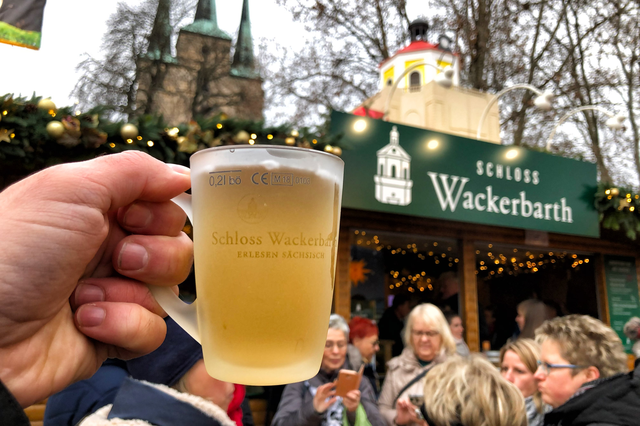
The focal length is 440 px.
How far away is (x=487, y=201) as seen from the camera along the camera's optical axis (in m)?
5.18

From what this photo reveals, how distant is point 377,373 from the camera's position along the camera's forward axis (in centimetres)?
528

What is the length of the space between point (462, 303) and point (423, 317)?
2654 millimetres

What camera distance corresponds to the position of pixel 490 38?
12211mm

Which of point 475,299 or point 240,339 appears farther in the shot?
point 475,299

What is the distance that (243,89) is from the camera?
16000 millimetres

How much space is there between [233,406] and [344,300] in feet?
9.60

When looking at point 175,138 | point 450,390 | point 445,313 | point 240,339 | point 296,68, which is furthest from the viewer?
point 296,68

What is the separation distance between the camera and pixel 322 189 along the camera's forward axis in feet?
2.31

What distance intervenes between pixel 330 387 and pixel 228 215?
1.95 meters

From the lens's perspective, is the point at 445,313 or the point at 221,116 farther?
the point at 445,313

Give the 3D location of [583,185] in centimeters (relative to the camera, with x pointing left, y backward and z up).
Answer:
(-355, -590, 38)

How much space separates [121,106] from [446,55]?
11.3 metres

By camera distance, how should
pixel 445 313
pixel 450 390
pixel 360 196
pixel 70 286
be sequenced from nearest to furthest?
pixel 70 286
pixel 450 390
pixel 360 196
pixel 445 313

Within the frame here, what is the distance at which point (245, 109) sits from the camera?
15359 millimetres

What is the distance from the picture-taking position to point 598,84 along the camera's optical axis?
42.1ft

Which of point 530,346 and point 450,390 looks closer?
point 450,390

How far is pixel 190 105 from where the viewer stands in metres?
14.3

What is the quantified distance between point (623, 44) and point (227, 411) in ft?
49.4

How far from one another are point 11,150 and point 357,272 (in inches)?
141

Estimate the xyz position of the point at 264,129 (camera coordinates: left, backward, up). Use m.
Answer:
(0.44, -3.50, 0.67)

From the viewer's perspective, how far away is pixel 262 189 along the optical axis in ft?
2.19

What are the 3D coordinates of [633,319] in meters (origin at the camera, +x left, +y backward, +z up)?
(-3.80, -5.29, -1.29)
